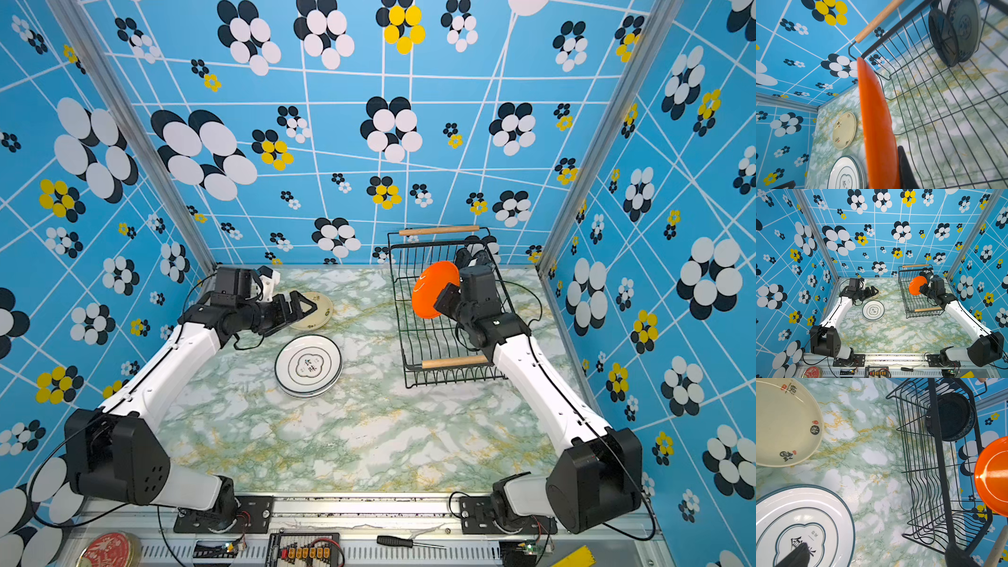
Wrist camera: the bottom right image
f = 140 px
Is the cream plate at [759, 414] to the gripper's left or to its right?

Left

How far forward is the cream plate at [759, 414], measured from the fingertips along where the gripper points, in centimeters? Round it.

~18 centimeters

